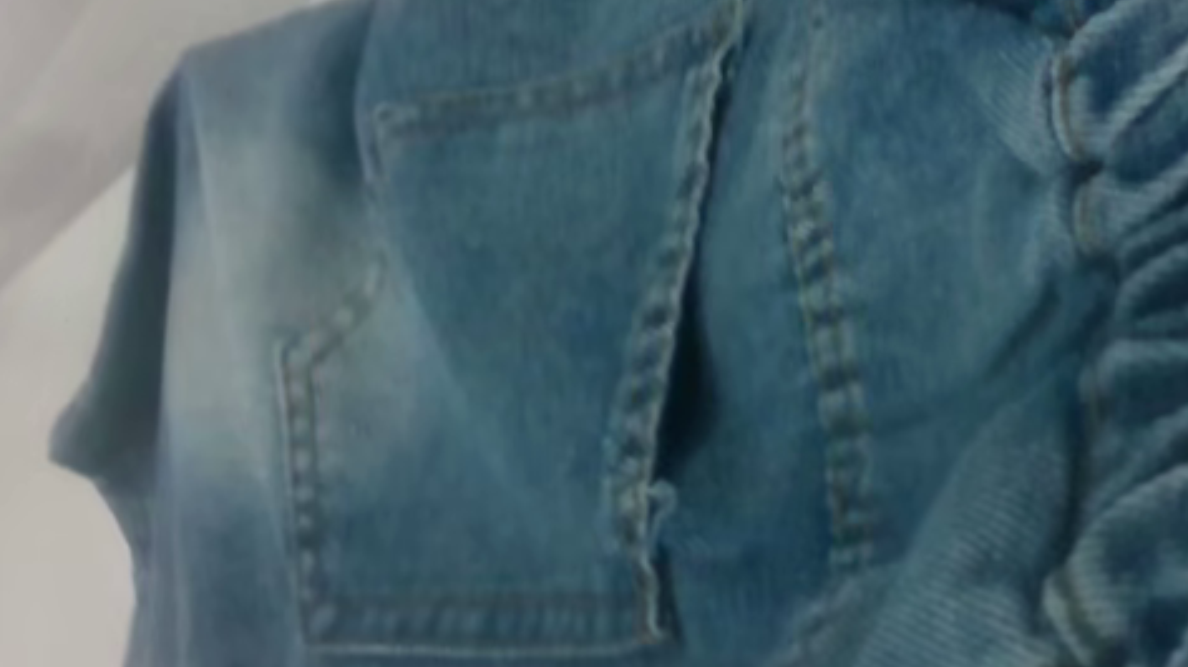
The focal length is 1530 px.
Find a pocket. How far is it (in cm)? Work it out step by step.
Pixel: (476, 398)
Opposite edges: (457, 653), (522, 85)
Size in the image = √((522 - 457)² + (653 - 85)²) = 572 px
Physical size ≈ 10.4 cm
Depth = focal length · physical size / size in the image = 1530 · 10.4 / 572 = 27.8 cm
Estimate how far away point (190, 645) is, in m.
0.347
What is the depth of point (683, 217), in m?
0.243
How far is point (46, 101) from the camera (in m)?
0.613
